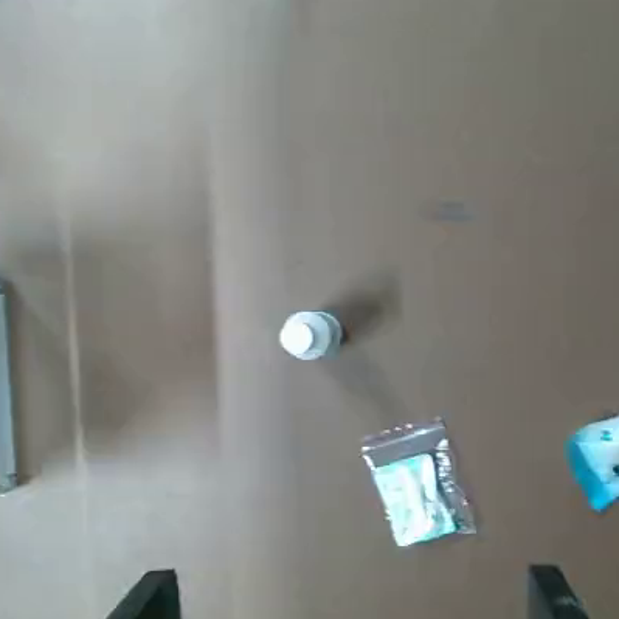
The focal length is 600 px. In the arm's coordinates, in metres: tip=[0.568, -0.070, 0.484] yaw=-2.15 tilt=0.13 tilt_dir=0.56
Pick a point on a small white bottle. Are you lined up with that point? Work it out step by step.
Small white bottle: pixel (312, 335)
Spot straight below the gripper: (439, 386)
Gap right in the image ≈ -0.112 m
Gap up in the image ≈ 0.056 m
Image right, in the arm's axes = (cos(yaw), sin(yaw)) = (cos(-2.15), sin(-2.15)) = (-0.547, -0.837)
Image up, in the arm's axes = (-sin(yaw), cos(yaw)) = (0.837, -0.547)
Move = gap right · image right + gap up · image up = -0.112 · (-0.547, -0.837) + 0.056 · (0.837, -0.547) = (0.108, 0.063) m
New position = tip + move = (0.568, -0.070) + (0.108, 0.063) = (0.676, -0.007) m
Distance to move = √(0.108² + 0.063²) = 0.125 m
Lined up (within 0.02 m)? 0.125 ≥ 0.02, so no
